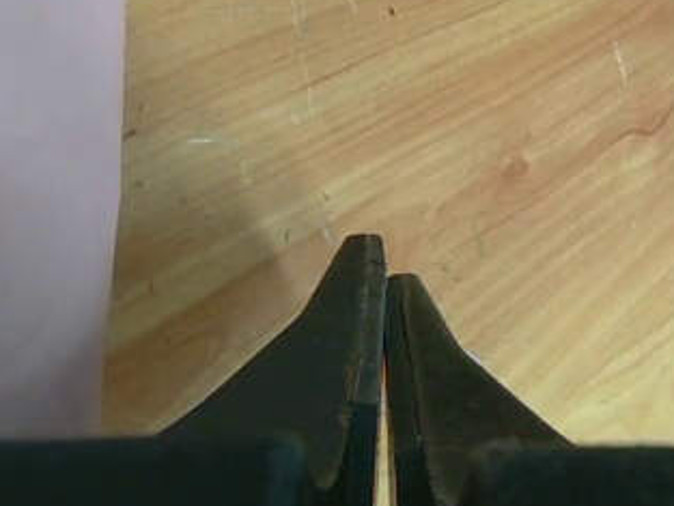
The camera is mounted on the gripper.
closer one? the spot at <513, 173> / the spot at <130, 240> the spot at <130, 240>
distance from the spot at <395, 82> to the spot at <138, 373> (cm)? 7.3 centimetres
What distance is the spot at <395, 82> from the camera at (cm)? 18.0 centimetres
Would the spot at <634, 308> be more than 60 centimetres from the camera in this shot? nope
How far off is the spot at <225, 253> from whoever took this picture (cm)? 15.7 centimetres
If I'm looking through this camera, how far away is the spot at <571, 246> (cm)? 22.2 centimetres
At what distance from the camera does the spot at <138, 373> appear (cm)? 14.9 centimetres
